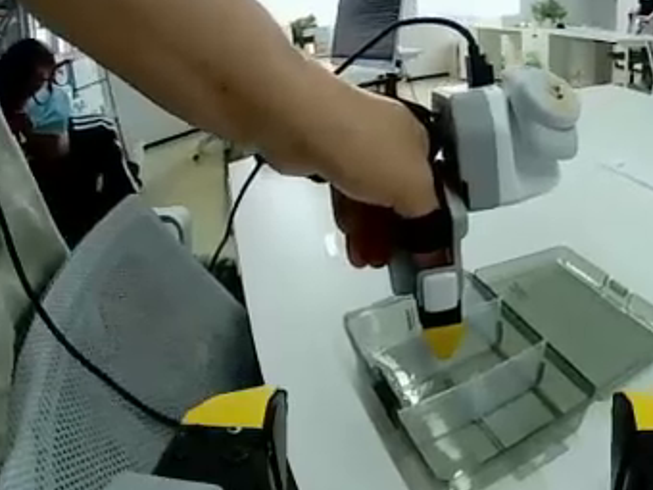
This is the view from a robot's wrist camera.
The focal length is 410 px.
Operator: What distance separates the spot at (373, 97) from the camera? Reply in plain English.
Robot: Its depth is about 7.7 inches.
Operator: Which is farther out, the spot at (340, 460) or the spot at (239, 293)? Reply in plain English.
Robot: The spot at (239, 293), it's more distant.
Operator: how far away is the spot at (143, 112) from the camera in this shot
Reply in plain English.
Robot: Roughly 162.2 inches from the viewpoint.
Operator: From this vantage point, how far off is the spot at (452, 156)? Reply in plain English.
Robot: Close to 7.8 inches.
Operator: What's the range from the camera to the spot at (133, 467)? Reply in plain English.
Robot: I'd say 7.7 inches.
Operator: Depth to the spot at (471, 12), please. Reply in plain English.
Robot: Roughly 163.5 inches.
